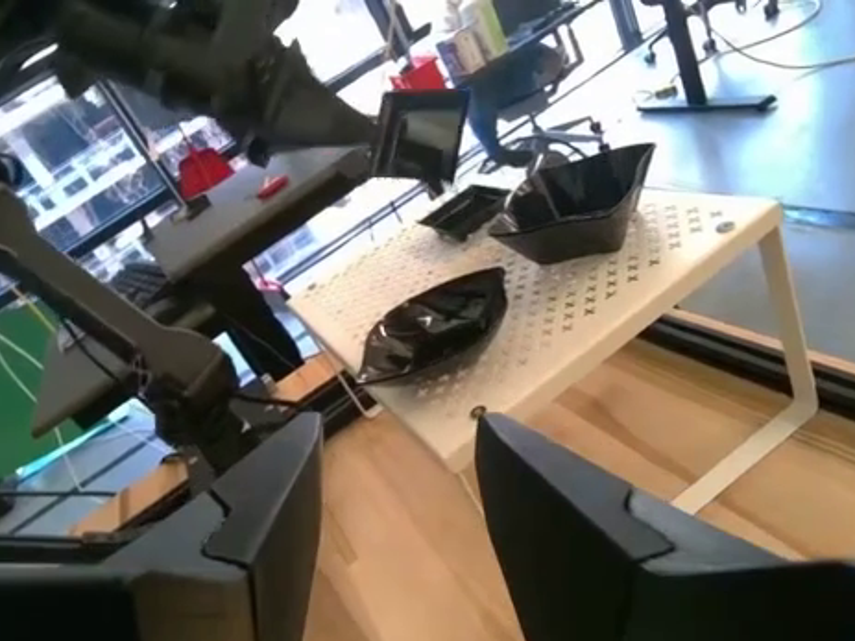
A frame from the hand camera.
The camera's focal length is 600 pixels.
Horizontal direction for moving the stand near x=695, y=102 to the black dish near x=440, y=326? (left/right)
Left.
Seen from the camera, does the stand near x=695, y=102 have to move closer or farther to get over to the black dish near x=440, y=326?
Closer.
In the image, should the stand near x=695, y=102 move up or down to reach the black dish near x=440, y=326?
Down.
